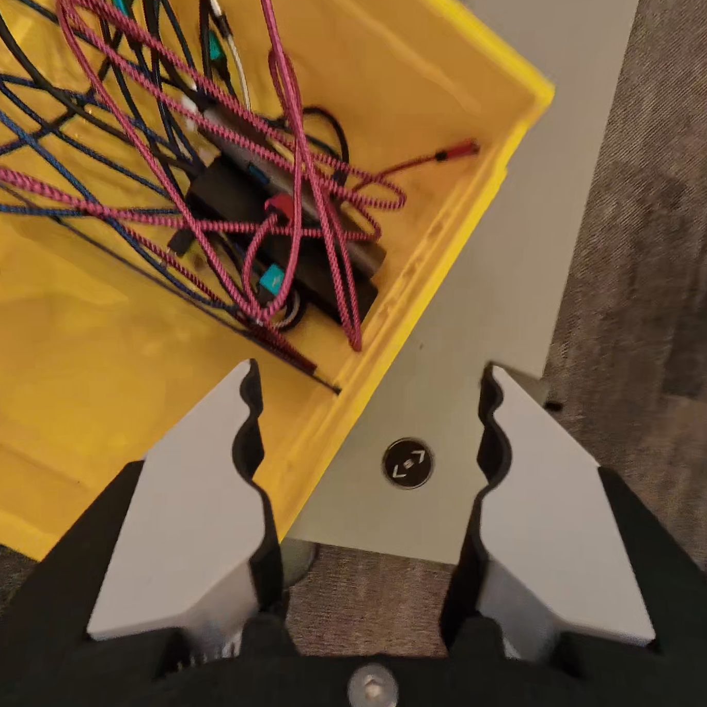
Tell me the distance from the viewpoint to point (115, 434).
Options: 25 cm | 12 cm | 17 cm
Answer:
25 cm
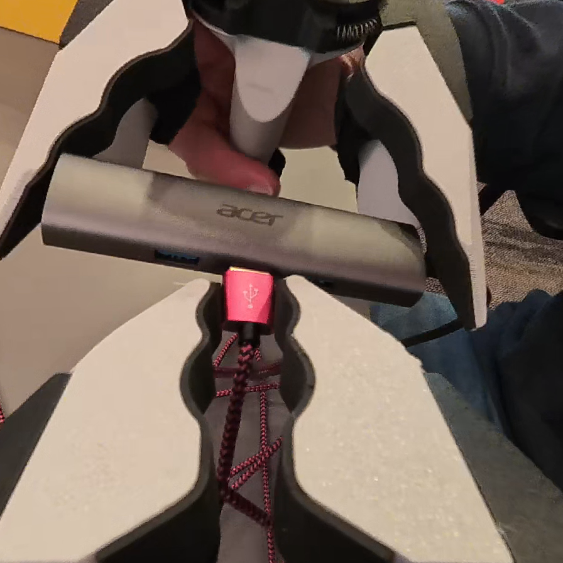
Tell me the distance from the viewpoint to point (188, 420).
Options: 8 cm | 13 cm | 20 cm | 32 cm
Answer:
8 cm
